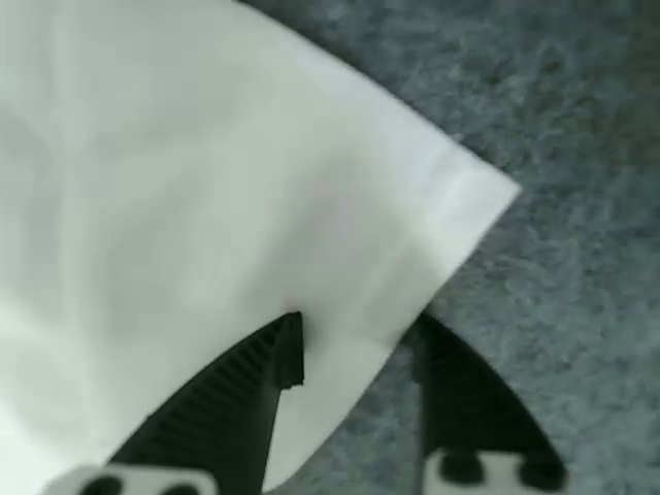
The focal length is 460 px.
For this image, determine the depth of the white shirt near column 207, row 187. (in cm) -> 11.7
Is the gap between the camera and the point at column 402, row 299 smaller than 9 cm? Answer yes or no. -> No.
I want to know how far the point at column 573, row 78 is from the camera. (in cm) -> 10.3
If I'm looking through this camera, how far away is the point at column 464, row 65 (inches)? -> 4.1
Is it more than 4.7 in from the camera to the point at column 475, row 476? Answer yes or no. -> No.
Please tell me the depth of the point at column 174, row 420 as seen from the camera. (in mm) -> 90
